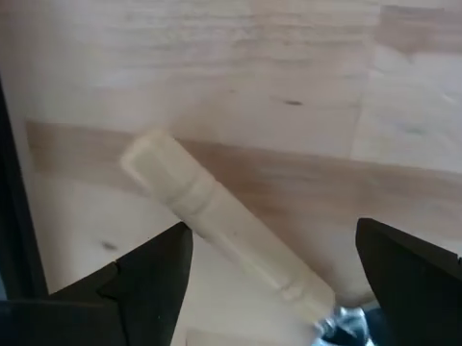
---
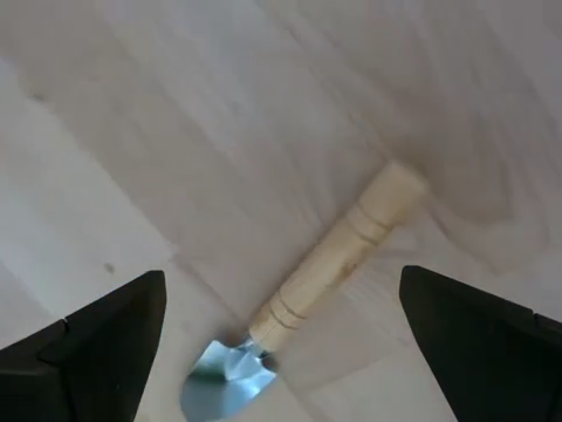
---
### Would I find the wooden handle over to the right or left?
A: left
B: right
B

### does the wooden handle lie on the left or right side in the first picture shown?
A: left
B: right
A

